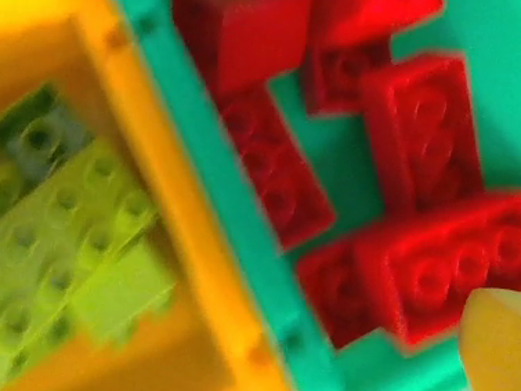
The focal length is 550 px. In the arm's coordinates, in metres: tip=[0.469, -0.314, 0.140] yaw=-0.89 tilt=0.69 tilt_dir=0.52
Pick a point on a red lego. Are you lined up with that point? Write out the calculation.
Red lego: pixel (242, 14)
Going straight down, the gripper lands at: (154, 280)
Gap right in the picture ~ 0.024 m
Gap up in the picture ~ 0.082 m
Picture right, in the arm's axes = (cos(yaw), sin(yaw)) = (cos(-0.89), sin(-0.89)) = (0.629, -0.777)
Picture up, in the arm's axes = (-sin(yaw), cos(yaw)) = (0.777, 0.629)
Move = gap right * picture right + gap up * picture up = 0.024 * (0.629, -0.777) + 0.082 * (0.777, 0.629) = (0.079, 0.033) m
Goal = tip + move = (0.469, -0.314) + (0.079, 0.033) = (0.548, -0.281) m
Length of the move = sqrt(0.079**2 + 0.033**2) = 0.086 m
Lined up (within 0.02 m)? 0.086 >= 0.02, so no
